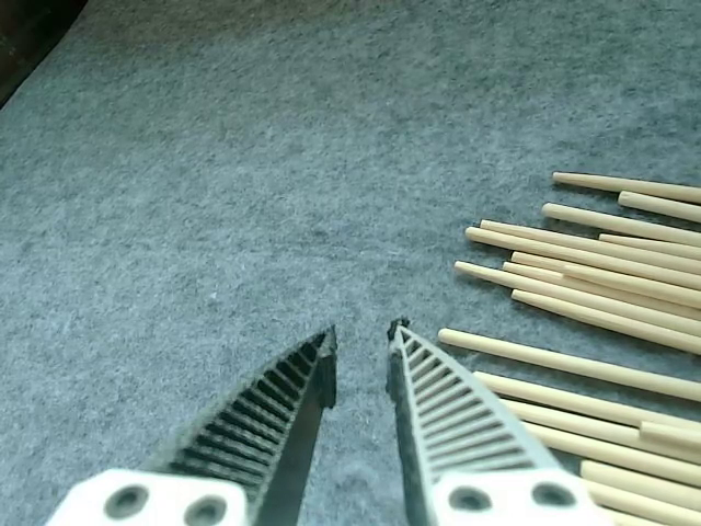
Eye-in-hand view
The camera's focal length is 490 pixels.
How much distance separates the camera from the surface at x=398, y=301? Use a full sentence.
The camera depth at the surface at x=398, y=301 is 20.7 centimetres.
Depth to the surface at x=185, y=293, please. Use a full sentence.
Along the camera's viewing axis, the surface at x=185, y=293 is 24.9 centimetres out.
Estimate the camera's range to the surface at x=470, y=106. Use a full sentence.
The surface at x=470, y=106 appears at a camera distance of 25.4 centimetres.
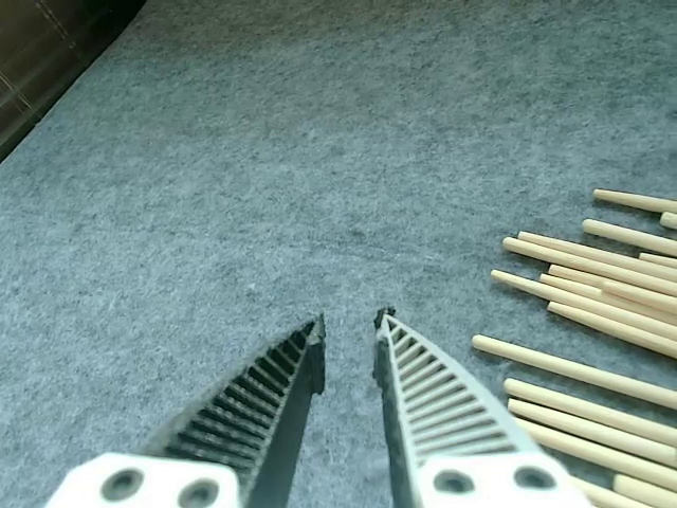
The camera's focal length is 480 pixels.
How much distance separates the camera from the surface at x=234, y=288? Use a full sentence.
The camera depth at the surface at x=234, y=288 is 24.8 centimetres.
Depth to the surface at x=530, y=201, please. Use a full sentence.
Along the camera's viewing axis, the surface at x=530, y=201 is 21.9 centimetres out.
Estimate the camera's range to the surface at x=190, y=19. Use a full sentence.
The surface at x=190, y=19 appears at a camera distance of 46.2 centimetres.
